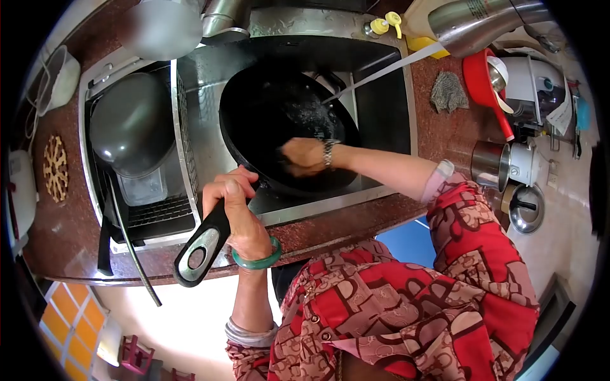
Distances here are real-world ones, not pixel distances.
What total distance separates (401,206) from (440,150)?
7.55 inches

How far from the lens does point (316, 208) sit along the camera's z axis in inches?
14.16

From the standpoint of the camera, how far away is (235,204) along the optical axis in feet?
0.585

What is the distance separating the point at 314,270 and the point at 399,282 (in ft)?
0.702

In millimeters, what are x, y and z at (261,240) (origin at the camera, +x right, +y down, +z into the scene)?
(-46, 52, 194)

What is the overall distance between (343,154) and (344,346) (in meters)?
0.255

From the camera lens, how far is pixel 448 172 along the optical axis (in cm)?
22.0

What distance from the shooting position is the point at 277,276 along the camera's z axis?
1.741 ft

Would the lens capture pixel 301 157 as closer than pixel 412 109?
Yes

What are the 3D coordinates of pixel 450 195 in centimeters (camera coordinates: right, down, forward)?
(19.1, 0.7, 20.7)

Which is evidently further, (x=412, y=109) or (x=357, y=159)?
(x=412, y=109)

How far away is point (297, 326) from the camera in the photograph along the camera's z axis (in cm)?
21.0

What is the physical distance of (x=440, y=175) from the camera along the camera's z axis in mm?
224

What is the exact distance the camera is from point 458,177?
0.692 ft

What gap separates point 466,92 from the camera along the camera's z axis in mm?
399

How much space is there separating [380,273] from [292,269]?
1.202 feet

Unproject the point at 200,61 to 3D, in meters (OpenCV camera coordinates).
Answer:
(-0.264, -0.322, 0.360)

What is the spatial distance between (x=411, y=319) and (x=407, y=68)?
17.57 inches

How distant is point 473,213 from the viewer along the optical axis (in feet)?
0.533

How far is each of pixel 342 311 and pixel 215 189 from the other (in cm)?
19.4
